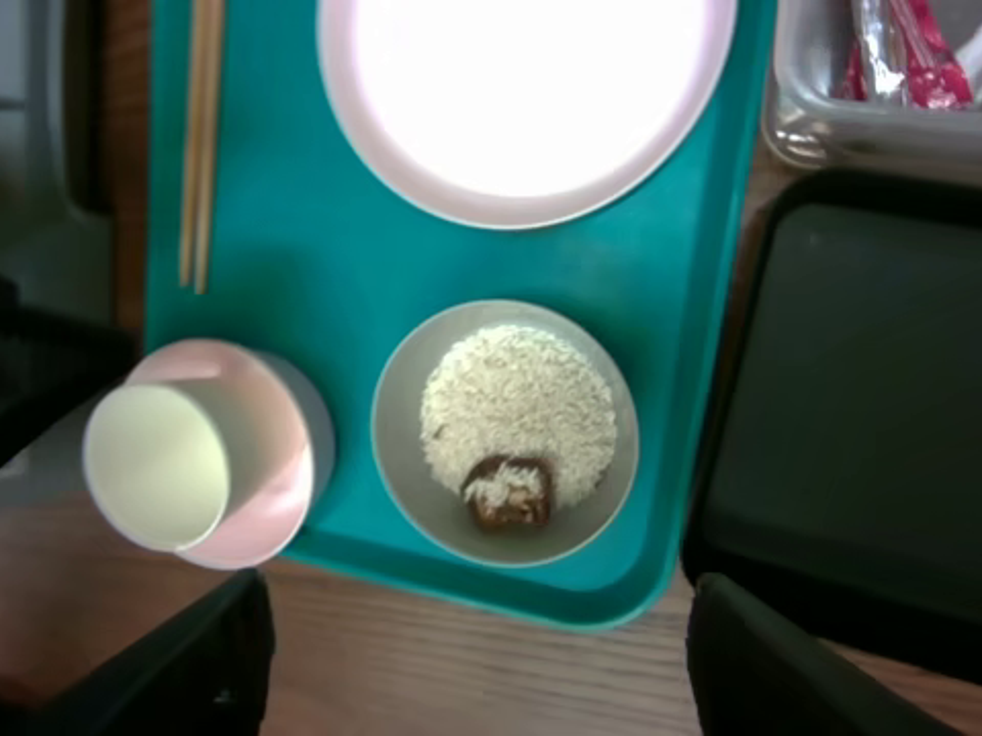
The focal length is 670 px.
Prompt: how far are the fingertips from the pinkish-white saucer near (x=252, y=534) (inches)?
Response: 11.4 inches

